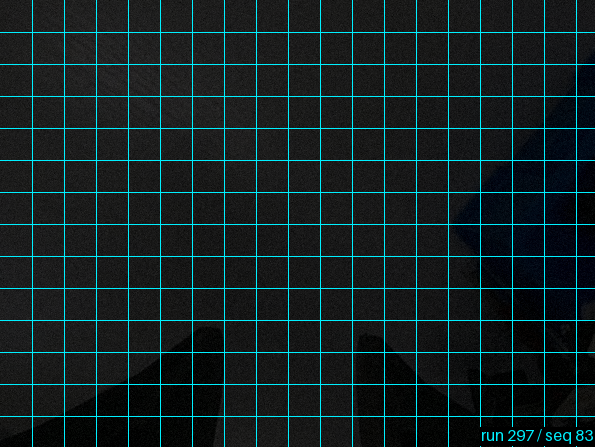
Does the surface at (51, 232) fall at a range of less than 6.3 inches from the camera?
no

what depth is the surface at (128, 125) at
14.4 inches

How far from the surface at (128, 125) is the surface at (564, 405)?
11.6 inches

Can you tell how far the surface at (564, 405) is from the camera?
11.6 inches

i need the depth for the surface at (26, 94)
13.9 inches

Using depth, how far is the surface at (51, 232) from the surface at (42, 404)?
4.4 inches

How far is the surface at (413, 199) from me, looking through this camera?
15.9 inches

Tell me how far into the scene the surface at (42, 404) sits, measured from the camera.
14.8 inches

